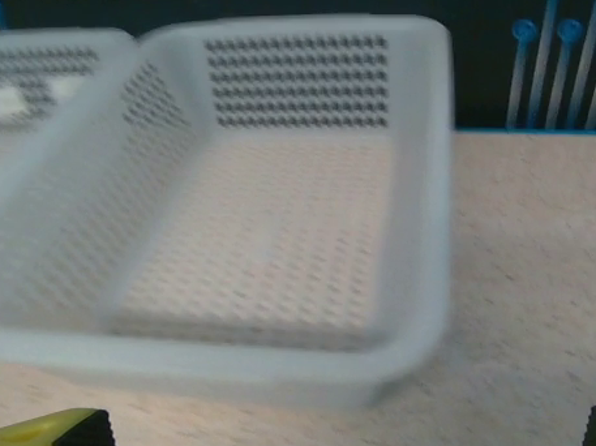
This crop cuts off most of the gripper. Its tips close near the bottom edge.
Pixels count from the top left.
* **the basket near x=223, y=226 lateral position vs fingertips:** 0.095 m left
